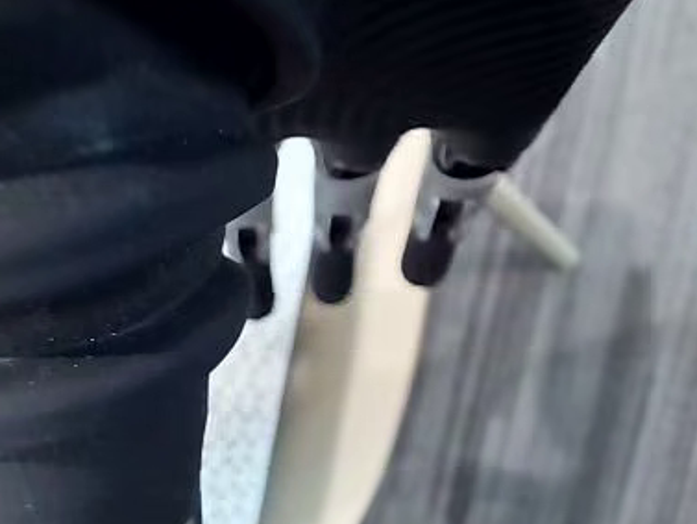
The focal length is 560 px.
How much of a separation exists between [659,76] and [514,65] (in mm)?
687

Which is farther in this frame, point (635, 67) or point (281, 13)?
point (635, 67)

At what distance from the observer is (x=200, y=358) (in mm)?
64

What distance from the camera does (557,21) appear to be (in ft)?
0.26

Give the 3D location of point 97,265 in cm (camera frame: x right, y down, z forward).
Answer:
(-2.3, 0.0, 4.9)

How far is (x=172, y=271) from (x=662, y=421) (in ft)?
2.16

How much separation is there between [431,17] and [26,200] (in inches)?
2.05

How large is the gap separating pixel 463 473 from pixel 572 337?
7.93 inches

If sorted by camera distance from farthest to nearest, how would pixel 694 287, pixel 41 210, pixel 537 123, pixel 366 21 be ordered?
1. pixel 694 287
2. pixel 537 123
3. pixel 366 21
4. pixel 41 210

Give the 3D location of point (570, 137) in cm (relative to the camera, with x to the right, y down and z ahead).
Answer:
(25.1, -13.7, 71.0)

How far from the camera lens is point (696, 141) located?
2.131 feet

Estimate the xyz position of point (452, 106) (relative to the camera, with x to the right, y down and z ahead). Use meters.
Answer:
(0.016, -0.024, 0.095)

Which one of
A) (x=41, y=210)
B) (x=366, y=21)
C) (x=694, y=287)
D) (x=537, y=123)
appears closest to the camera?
(x=41, y=210)

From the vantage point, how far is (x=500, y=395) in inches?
26.63

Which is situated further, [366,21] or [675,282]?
[675,282]

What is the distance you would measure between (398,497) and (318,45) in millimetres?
717

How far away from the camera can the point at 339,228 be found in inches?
6.76

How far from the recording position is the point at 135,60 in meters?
0.05

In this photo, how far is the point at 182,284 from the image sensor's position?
61 mm

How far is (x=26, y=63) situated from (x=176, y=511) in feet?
0.18

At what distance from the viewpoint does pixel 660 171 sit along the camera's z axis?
2.157ft

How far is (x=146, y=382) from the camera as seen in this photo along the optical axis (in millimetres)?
58

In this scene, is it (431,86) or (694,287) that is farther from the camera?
(694,287)
